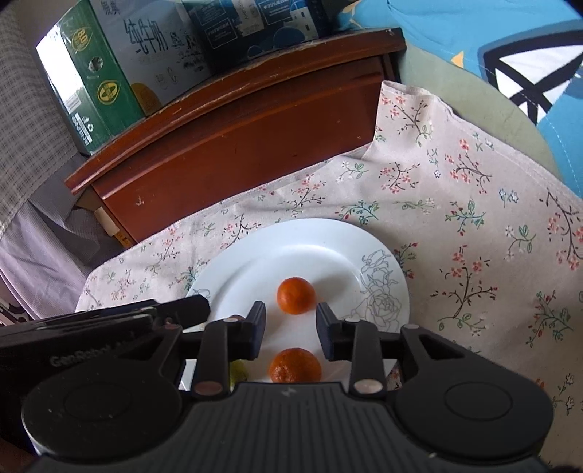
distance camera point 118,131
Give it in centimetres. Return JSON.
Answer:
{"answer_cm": 26.4}
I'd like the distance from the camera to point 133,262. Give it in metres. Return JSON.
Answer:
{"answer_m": 0.373}
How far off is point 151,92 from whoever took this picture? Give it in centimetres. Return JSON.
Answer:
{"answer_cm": 27.1}
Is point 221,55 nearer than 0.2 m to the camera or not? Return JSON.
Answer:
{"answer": false}
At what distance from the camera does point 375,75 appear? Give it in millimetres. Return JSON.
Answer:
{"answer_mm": 268}
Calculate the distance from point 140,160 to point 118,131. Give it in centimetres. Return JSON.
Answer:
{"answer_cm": 5.2}
